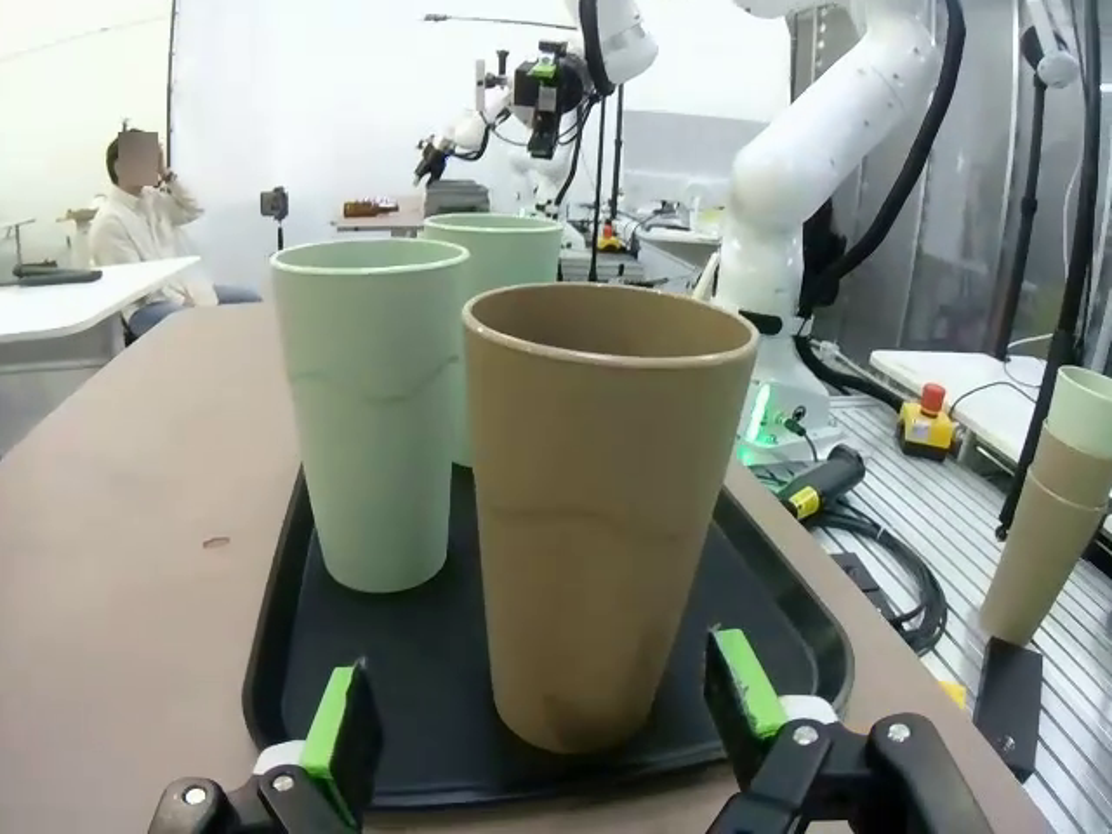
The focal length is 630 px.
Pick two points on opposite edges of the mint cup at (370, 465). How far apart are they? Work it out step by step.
Physical size: about 16.2 cm
Opposite edges: (370, 240), (370, 591)
Apparent size = 591 - 240 = 351 px
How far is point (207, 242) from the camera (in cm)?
267.6
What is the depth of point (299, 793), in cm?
7.8
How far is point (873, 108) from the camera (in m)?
0.579
